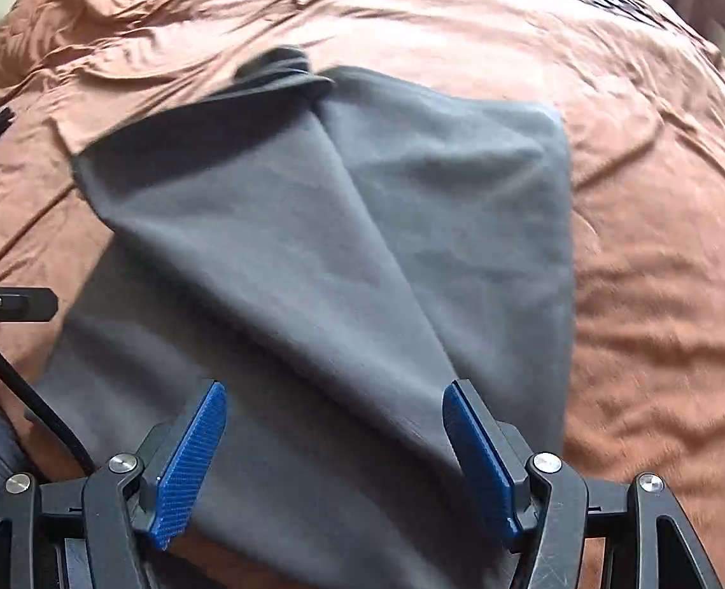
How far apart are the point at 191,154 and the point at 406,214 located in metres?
0.135

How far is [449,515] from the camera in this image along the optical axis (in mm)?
152

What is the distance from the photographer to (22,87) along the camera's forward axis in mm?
487

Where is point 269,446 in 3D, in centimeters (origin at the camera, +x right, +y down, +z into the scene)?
(-4.0, 6.8, 16.8)

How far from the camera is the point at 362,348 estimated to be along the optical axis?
0.174 meters

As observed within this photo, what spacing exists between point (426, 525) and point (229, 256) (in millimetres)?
154

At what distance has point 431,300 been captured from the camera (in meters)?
0.206

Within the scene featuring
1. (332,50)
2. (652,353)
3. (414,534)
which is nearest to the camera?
(414,534)

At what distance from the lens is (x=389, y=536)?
0.147 m

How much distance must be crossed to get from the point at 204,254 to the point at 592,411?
0.220 m

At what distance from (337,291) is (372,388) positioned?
50mm

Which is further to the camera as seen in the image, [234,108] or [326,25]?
[326,25]

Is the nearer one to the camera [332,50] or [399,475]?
[399,475]

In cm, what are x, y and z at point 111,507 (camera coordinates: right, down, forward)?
(-4.7, 4.2, 5.9)

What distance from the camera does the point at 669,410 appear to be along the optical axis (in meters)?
0.179

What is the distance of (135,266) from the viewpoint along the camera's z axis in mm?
212

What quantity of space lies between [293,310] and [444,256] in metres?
0.090

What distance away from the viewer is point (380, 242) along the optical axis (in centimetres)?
20.6

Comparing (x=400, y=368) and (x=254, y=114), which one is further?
(x=254, y=114)

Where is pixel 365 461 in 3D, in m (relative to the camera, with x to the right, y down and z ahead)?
(0.002, 0.072, 0.165)

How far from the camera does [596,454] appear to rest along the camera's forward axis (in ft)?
0.571

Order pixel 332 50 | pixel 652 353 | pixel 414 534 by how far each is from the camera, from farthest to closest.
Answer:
pixel 332 50, pixel 652 353, pixel 414 534

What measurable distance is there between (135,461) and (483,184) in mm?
232
